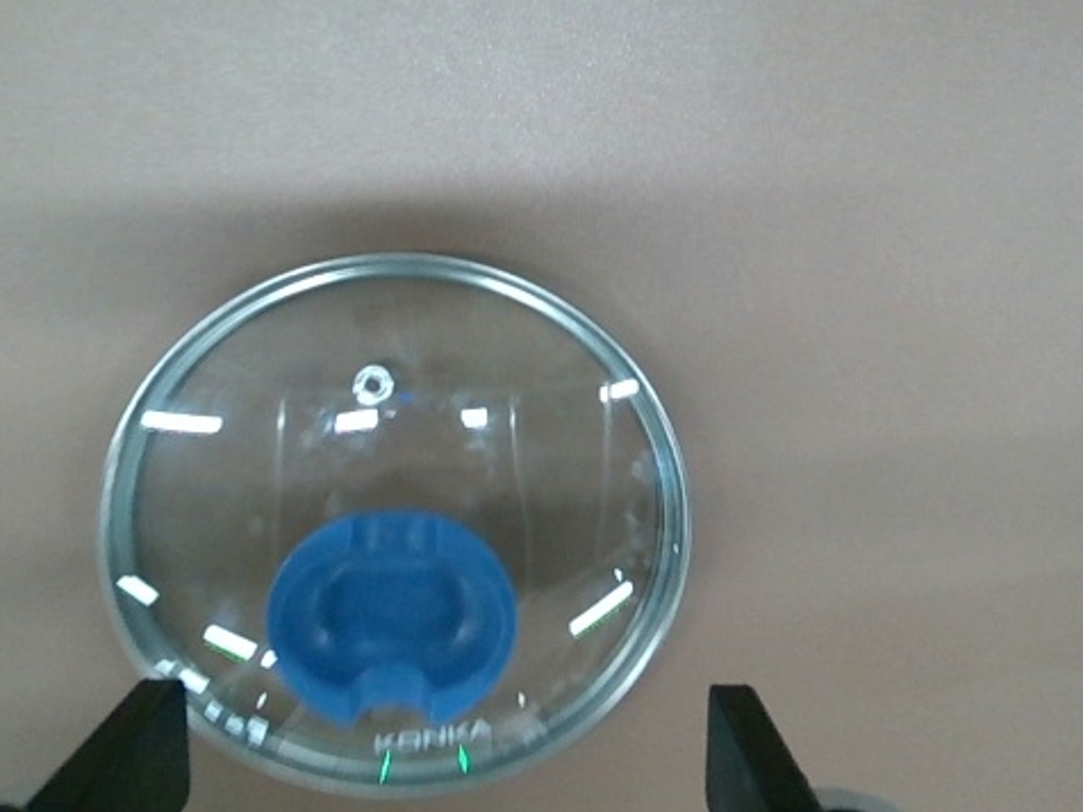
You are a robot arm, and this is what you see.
**How far does the camera sit from the lid @ [397, 492] in inches?**
Looks like 10.3in.

**I'd like to know the width of the lid @ [397, 492]. (Unit: inches)**
Maybe 6.8in.

